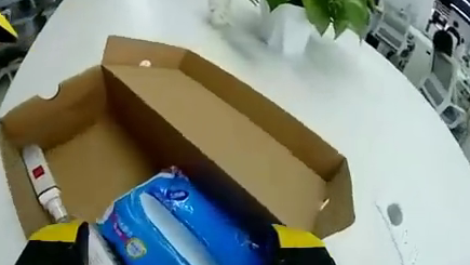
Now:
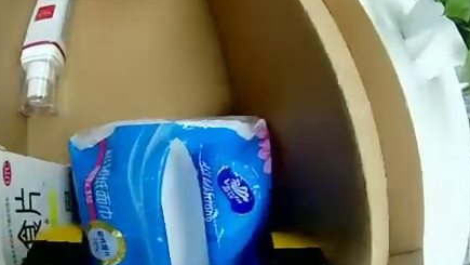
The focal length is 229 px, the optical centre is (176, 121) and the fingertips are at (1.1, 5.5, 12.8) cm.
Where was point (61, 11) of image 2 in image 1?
[46, 167]
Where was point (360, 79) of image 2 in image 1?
[229, 105]
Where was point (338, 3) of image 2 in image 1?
[195, 68]
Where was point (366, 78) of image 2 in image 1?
[234, 101]
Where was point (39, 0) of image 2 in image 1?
[27, 165]
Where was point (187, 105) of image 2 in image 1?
[135, 179]
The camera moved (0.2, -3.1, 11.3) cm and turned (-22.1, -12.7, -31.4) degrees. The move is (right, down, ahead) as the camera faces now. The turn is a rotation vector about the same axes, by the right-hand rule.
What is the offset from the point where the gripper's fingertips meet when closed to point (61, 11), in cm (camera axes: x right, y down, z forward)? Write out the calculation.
Same point in image 1: (46, 167)
Lens distortion: too large to triangulate
Depth by eye ≈ 13.5 cm
Right of the camera ≈ -8.3 cm
Down from the camera ≈ -7.9 cm
From the fingertips = (right, down, depth) − fingertips = (-8.3, -7.9, 13.5) − (1.1, 5.5, 12.8) = (-9.4, -13.4, 0.7) cm
Would the fingertips close on that exact spot? no
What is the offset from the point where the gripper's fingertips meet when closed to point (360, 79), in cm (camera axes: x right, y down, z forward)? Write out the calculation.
Same point in image 1: (229, 105)
Lens distortion: too large to triangulate
Depth by eye ≈ 15.9 cm
Right of the camera ≈ 16.9 cm
Down from the camera ≈ -3.9 cm
From the fingertips = (right, down, depth) − fingertips = (16.9, -3.9, 15.9) − (1.1, 5.5, 12.8) = (15.8, -9.4, 3.1) cm
Would the fingertips close on that exact spot? no
